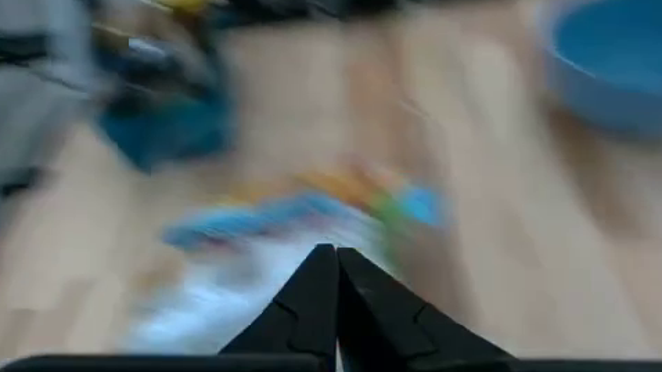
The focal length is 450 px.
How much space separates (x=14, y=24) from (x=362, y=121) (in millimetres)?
591

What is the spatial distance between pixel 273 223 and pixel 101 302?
0.649 ft

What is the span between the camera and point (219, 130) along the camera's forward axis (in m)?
0.421

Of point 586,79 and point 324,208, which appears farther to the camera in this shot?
point 586,79

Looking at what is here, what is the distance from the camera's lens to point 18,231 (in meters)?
0.384

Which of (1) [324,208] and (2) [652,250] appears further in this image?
(2) [652,250]

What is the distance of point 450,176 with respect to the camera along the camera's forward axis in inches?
14.55

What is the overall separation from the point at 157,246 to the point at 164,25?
0.663 ft

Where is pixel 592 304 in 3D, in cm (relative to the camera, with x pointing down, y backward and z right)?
(7.3, -28.6, 15.8)

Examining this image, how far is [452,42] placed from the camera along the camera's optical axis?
497mm

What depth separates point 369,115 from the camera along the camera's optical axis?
1.422 ft

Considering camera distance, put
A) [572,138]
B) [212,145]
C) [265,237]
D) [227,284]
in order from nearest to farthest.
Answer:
[227,284], [265,237], [572,138], [212,145]

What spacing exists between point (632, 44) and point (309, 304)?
455 millimetres

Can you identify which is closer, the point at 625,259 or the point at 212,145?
the point at 625,259

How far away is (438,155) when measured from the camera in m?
0.387

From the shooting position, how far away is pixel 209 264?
0.195m

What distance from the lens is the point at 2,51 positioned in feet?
1.993

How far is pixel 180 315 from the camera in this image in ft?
0.595

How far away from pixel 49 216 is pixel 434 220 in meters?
0.340

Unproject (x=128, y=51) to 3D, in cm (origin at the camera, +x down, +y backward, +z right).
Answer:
(-11.3, -36.6, -17.1)

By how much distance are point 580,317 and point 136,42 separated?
0.387 meters

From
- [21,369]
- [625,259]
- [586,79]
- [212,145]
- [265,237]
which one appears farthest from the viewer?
[212,145]

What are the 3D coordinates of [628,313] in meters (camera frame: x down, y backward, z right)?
(0.076, -0.280, 0.176)
